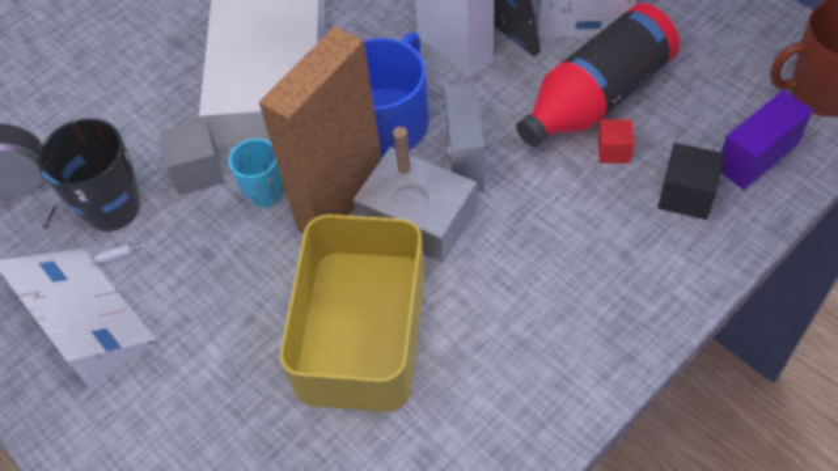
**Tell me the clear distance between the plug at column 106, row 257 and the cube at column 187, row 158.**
2.5 inches.

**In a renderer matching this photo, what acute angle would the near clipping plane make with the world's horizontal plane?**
33°.

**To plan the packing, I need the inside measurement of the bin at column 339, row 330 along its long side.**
6.0 inches.

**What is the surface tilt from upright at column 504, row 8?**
12°.

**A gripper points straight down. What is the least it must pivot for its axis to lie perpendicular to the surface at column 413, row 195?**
2°.

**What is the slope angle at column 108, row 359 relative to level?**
89°.

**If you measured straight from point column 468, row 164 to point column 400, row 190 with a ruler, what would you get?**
2.7 inches.

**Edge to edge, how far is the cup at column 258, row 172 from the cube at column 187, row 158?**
0.9 inches.

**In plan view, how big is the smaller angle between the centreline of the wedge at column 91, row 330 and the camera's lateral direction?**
49°.

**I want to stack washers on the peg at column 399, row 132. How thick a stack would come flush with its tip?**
2.2 inches.

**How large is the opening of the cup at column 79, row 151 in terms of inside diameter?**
2.8 inches.

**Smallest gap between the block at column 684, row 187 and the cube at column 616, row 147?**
1.4 inches.

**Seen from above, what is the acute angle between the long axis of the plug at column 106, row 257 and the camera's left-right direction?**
19°.

